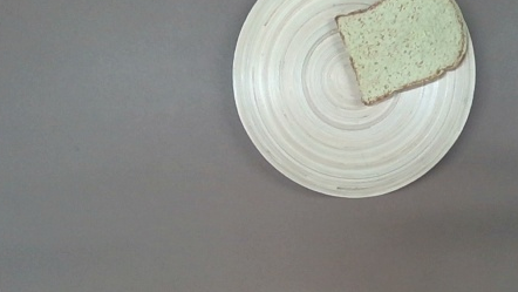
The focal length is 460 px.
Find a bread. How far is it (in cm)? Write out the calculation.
Pixel: (404, 41)
Edge pixels: (351, 62), (464, 18)
Apparent size = sqrt((464 - 351)**2 + (62 - 18)**2) = 121 px
Real size ~ 14.3 cm
Distance = focal length * real size / apparent size = 460 * 14.3 / 121 = 54.4 cm
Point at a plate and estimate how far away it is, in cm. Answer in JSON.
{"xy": [300, 100], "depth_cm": 60.3}
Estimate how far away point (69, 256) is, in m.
0.669
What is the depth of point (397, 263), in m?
0.646
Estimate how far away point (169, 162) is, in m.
0.638
